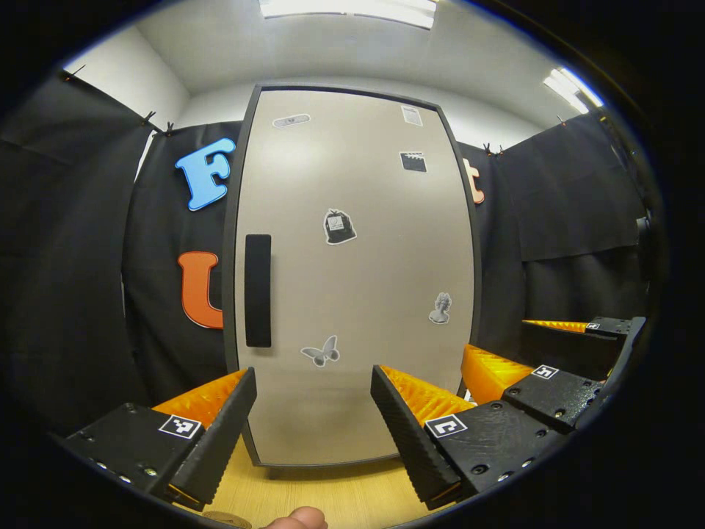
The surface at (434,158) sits 13.7 in from the camera.
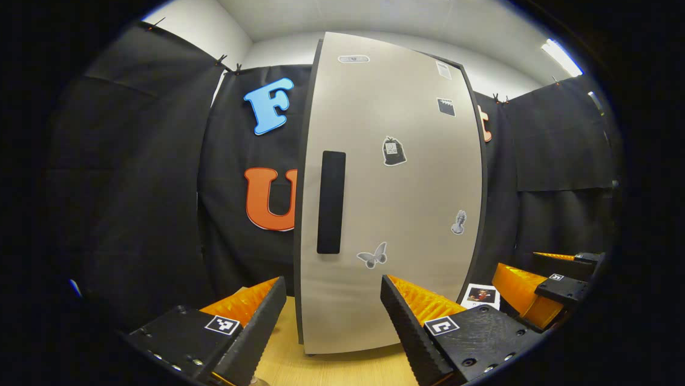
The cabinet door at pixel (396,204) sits 12.0 in from the camera.
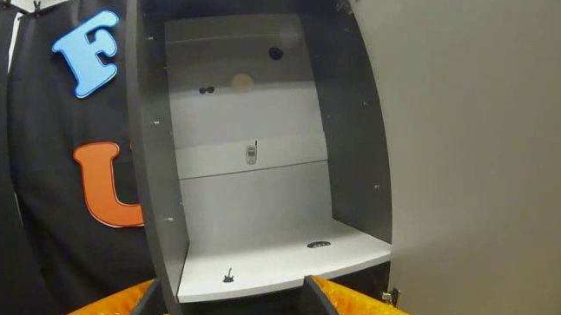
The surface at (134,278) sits 27.1 in from the camera.
